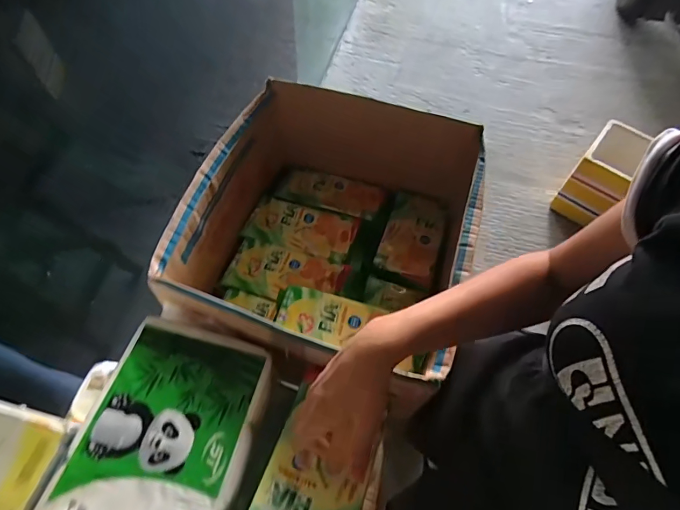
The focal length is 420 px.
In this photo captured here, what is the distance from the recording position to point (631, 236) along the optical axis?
0.278 metres

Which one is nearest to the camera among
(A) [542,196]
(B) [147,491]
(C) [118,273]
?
(B) [147,491]

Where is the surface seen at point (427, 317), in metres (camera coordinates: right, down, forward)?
(0.076, 0.054, 0.360)

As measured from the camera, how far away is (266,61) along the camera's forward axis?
1650 mm

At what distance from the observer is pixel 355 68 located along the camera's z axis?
2073 millimetres

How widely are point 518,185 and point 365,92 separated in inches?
34.95

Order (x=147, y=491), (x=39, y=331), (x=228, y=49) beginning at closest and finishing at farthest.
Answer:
(x=147, y=491)
(x=39, y=331)
(x=228, y=49)

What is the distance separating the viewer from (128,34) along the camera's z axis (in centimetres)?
158.7

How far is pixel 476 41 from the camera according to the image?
2.424 m

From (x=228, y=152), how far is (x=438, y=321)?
17.86 inches

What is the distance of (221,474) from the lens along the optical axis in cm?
42.9

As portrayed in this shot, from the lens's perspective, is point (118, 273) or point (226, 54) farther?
point (226, 54)

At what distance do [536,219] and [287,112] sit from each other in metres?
1.389

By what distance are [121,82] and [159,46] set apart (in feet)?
0.839

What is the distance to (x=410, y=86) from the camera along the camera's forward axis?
2.090m

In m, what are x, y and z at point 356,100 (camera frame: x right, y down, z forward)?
(0.028, -0.258, 0.691)

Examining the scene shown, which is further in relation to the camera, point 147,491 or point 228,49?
point 228,49

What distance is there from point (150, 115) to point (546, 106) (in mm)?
1932

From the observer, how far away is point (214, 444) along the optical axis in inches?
17.36

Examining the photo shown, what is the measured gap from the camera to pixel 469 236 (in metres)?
0.580

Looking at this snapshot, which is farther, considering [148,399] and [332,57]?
[332,57]

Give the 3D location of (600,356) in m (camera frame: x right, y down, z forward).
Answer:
(0.131, 0.051, 0.208)

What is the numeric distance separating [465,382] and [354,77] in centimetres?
191.9
